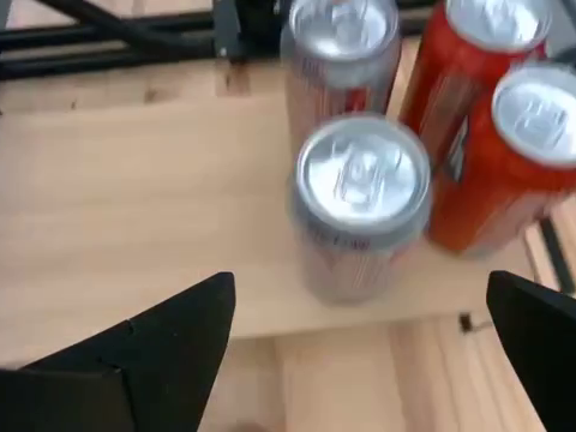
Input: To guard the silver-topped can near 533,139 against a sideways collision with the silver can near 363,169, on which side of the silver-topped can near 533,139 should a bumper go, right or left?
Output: Left.
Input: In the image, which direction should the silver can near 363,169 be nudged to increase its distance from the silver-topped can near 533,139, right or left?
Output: Left.
